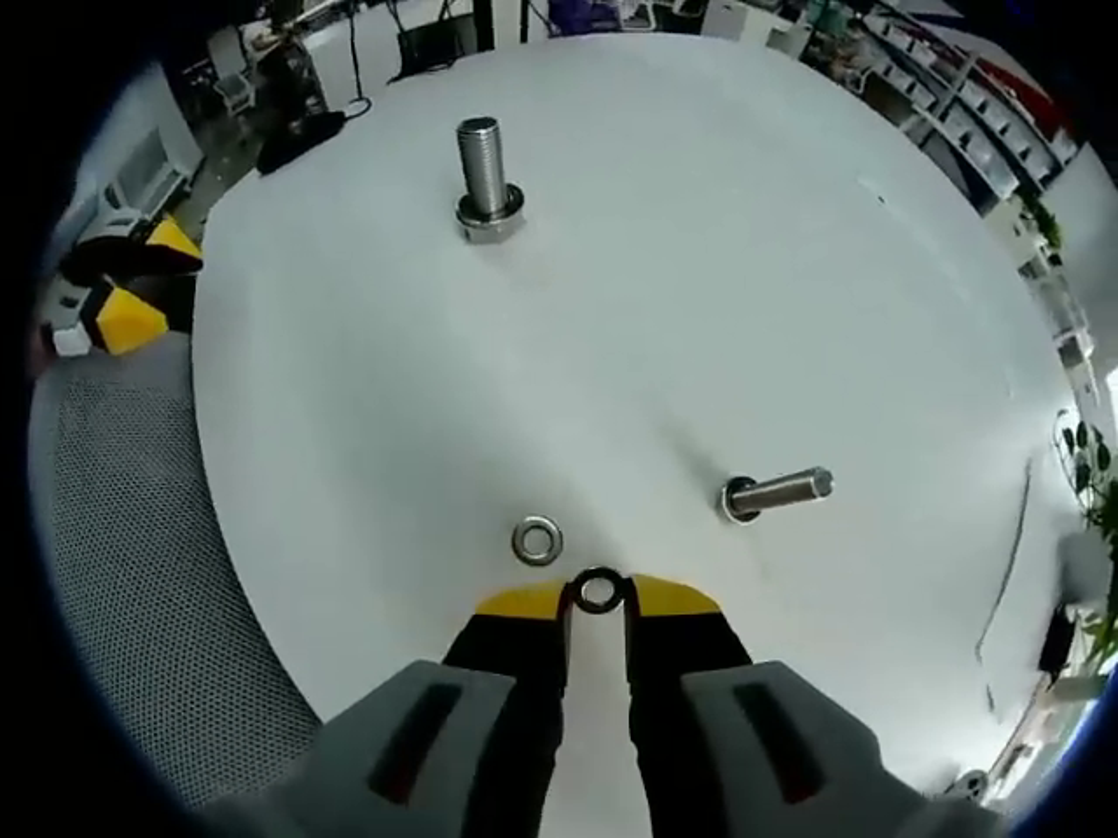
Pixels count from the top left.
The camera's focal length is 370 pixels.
Looking at the picture, what's the actual width of the small steel washer at <533, 524>? (in cm)

2.0 cm

Where along the depth axis is the small steel washer at <533, 524>, counting from the camera? (in cm)

13.9 cm

